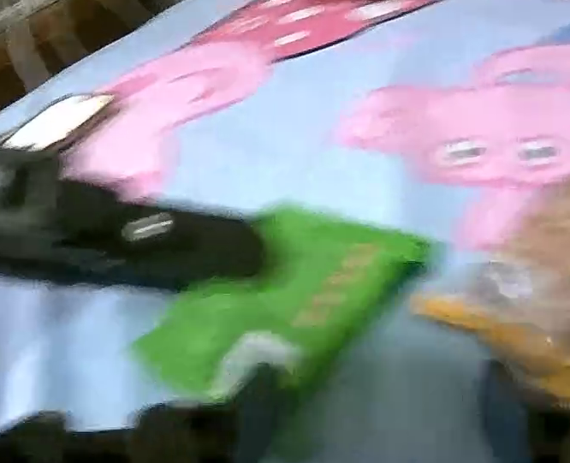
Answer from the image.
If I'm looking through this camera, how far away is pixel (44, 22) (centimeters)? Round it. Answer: It's about 71 cm away.
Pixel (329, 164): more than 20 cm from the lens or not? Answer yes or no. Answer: Yes
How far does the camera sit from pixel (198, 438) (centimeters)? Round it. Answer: Depth: 9 cm.
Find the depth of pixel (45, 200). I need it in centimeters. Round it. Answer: Looks like 13 cm.
